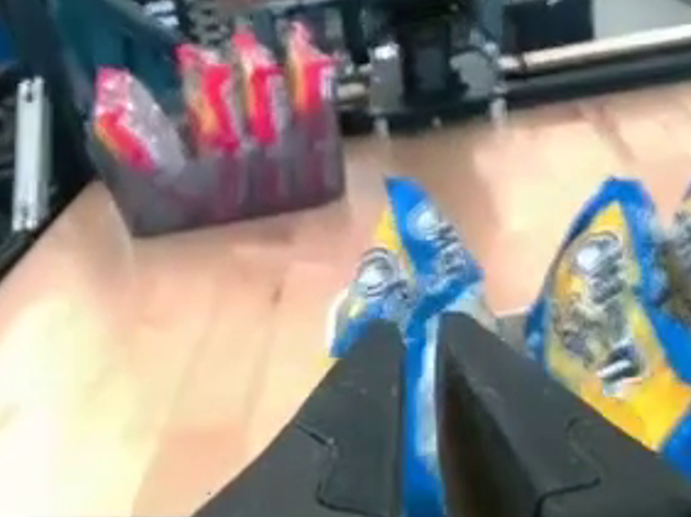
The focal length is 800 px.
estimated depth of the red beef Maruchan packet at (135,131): 24 in
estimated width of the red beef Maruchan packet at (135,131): 2 in
